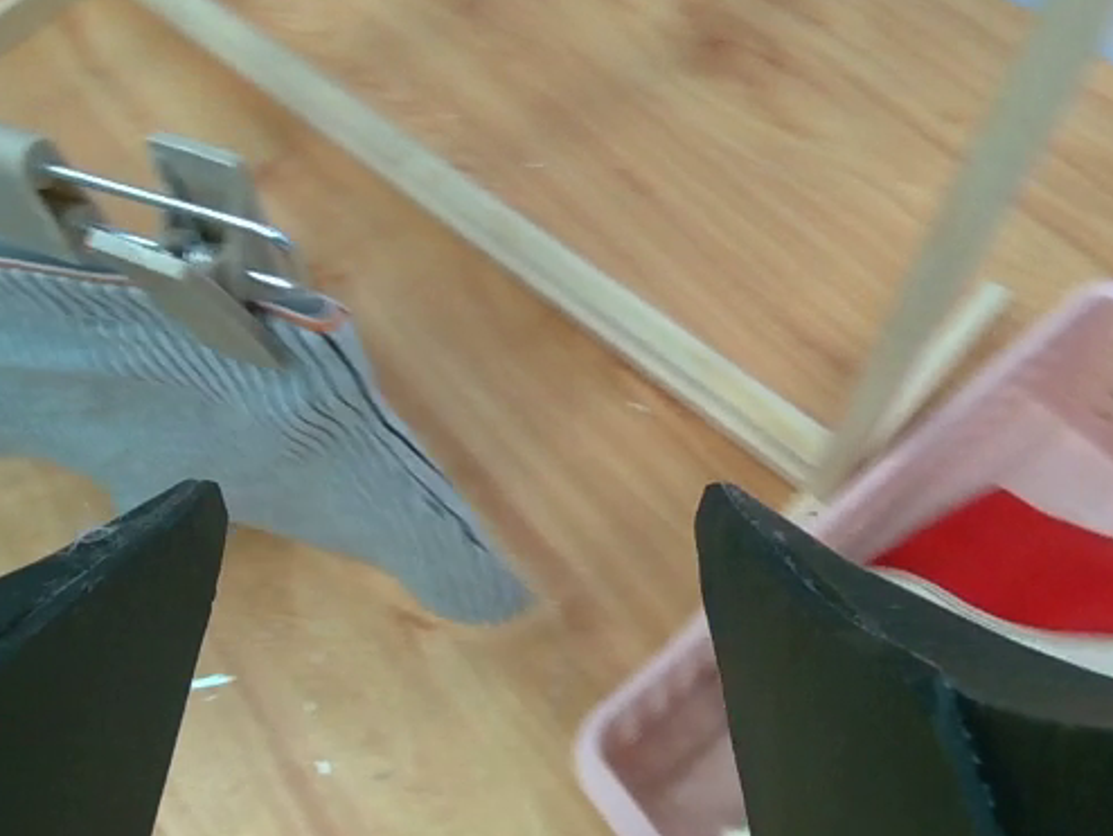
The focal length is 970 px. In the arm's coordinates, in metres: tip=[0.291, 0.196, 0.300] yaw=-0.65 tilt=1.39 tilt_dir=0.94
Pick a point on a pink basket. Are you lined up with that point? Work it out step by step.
Pink basket: pixel (1080, 424)
Going straight down, the gripper lands at: (542, 776)
Error right in the picture ≈ 0.247 m
Error up in the picture ≈ 0.145 m
Picture right, in the arm's axes = (cos(yaw), sin(yaw)) = (cos(-0.65), sin(-0.65)) = (0.796, -0.605)
Picture up, in the arm's axes = (-sin(yaw), cos(yaw)) = (0.605, 0.796)
Move = error right · picture right + error up · picture up = 0.247 · (0.796, -0.605) + 0.145 · (0.605, 0.796) = (0.284, -0.034) m
Goal = tip + move = (0.291, 0.196) + (0.284, -0.034) = (0.575, 0.162) m
Distance to move = √(0.284² + (-0.034)²) = 0.286 m
Lined up (within 0.02 m)? 0.286 ≥ 0.02, so no
